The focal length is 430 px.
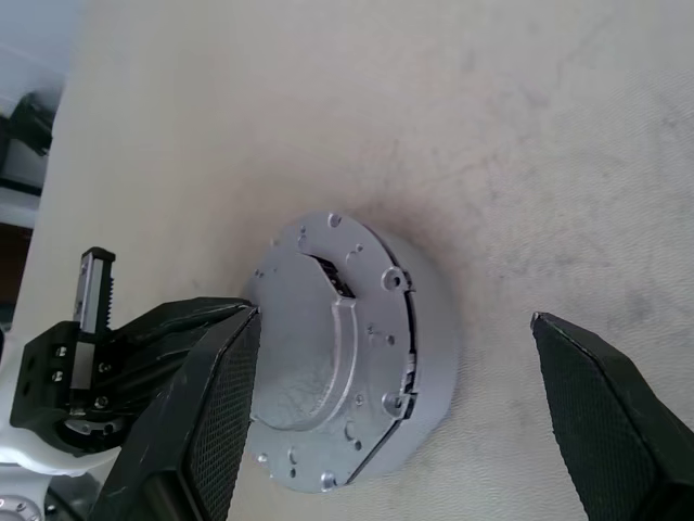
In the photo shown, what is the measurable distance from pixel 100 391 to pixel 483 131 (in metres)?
0.175

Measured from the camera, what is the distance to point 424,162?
0.568 ft

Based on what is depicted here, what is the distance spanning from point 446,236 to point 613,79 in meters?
0.072

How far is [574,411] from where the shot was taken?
0.082 m

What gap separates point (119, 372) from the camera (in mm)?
160

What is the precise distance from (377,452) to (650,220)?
0.103m

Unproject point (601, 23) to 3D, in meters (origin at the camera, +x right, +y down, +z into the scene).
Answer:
(0.084, -0.076, 0.138)

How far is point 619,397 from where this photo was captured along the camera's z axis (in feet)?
0.228

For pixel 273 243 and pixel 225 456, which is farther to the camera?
pixel 273 243

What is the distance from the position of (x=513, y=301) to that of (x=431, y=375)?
38 mm

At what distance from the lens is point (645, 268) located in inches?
4.71

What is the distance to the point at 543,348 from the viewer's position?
0.096 meters

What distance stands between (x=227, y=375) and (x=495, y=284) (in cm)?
10.1

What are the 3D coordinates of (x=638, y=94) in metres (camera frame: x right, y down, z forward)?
(0.089, -0.049, 0.128)

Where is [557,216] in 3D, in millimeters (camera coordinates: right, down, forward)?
(70, -13, 137)

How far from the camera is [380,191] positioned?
0.186 metres

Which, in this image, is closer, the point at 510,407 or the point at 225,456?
the point at 225,456

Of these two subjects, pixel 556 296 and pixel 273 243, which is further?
pixel 273 243

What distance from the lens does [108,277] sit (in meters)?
0.192

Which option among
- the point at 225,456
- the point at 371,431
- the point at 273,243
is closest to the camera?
the point at 225,456

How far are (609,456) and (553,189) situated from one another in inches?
3.63

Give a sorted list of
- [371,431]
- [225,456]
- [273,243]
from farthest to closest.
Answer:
[273,243]
[371,431]
[225,456]

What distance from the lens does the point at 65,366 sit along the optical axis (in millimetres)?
161
